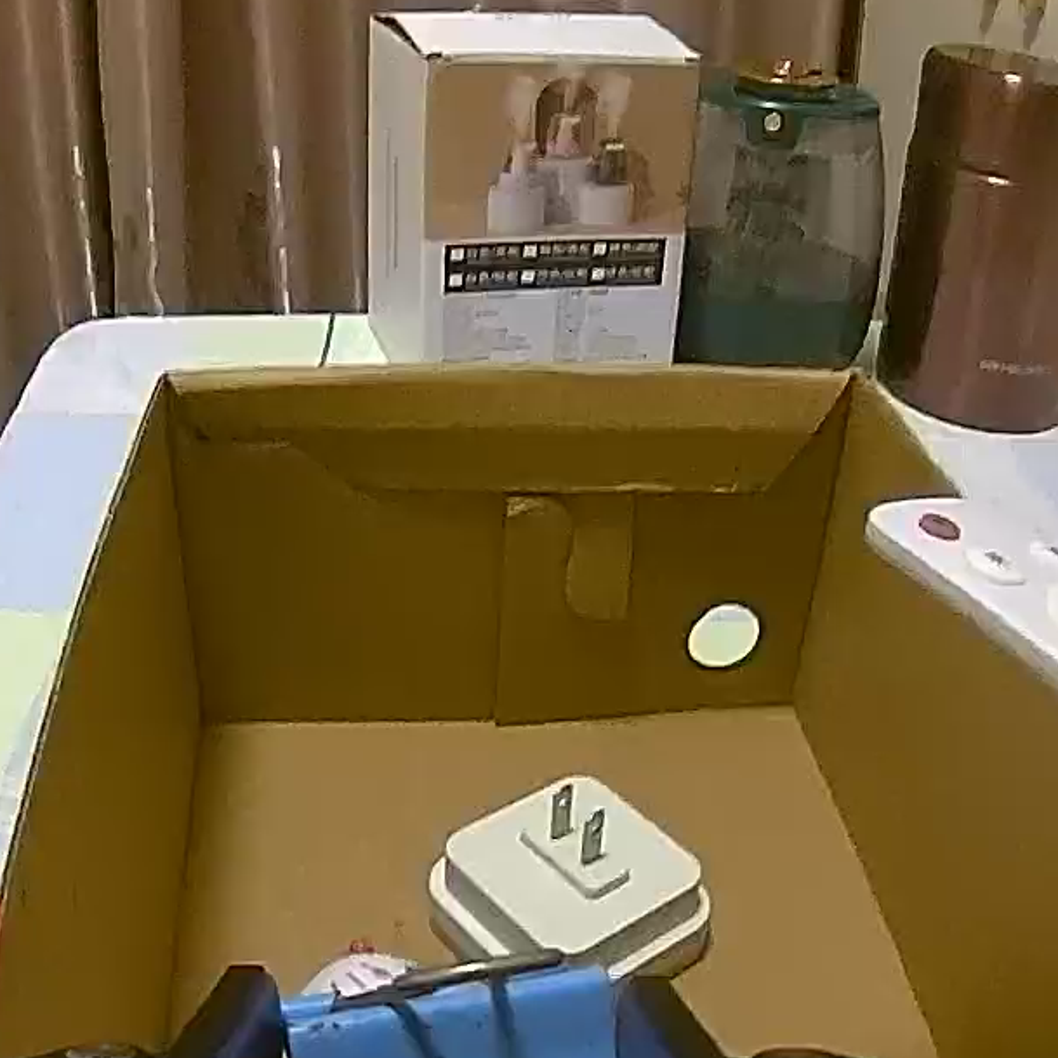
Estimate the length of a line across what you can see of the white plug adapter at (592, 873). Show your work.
Physical span ≈ 7.4 cm
Endpoints: (436, 860), (705, 884)
Span in pixels = sqrt((705 - 436)^2 + (884 - 860)^2) = 270 px
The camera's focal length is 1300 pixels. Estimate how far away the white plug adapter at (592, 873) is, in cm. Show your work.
Depth = focal length * physical span / span in pixels = 1300 * 7.4 / 270 = 35.6 cm
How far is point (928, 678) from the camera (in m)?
0.34
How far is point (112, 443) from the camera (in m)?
0.60
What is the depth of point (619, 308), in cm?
61.7
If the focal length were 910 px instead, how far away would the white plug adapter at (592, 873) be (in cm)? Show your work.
Depth = focal length * physical span / span in pixels = 910 * 7.4 / 270 = 24.9 cm
